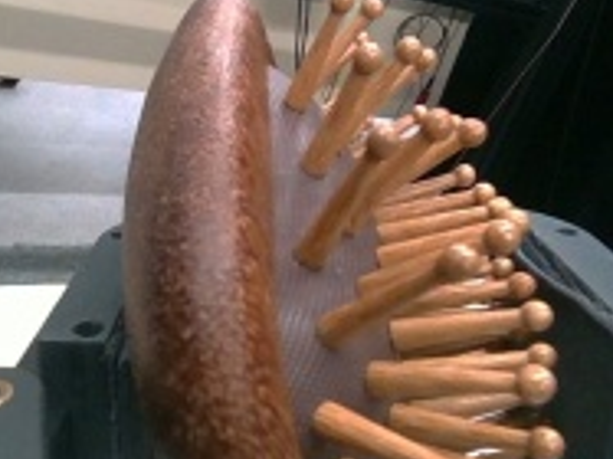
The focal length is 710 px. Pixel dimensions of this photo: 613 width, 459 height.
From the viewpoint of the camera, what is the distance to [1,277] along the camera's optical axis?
130.0 cm

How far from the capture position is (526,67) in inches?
52.27

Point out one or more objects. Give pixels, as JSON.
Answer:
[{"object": "brush", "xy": [224, 326]}]

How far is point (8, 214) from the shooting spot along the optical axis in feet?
4.795

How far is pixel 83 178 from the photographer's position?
5.533 feet

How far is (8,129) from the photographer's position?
5.791 ft

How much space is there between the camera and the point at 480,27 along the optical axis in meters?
1.355

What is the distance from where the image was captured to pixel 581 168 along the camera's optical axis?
4.925 ft

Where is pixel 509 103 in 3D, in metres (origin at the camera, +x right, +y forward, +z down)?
(0.380, 1.361, -0.237)

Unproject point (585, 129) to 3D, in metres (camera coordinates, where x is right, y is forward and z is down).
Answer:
(0.546, 1.432, -0.197)

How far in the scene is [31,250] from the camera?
138.8 cm
